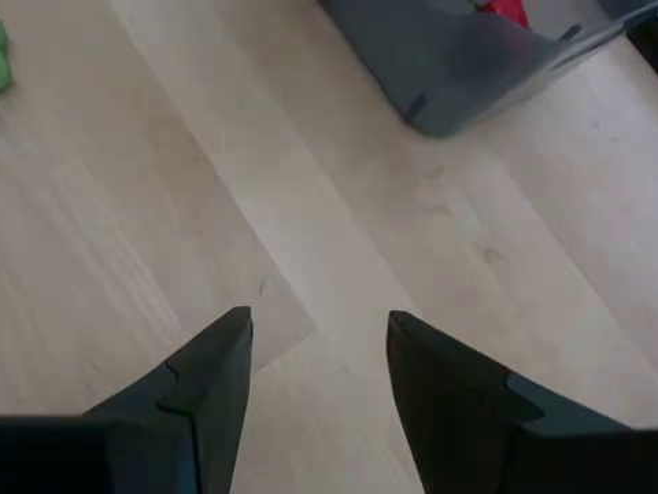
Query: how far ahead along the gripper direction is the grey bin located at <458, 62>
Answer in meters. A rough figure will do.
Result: About 0.10 m.
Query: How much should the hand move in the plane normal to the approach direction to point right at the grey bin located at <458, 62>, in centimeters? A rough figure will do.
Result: 6 cm right, 6 cm up.
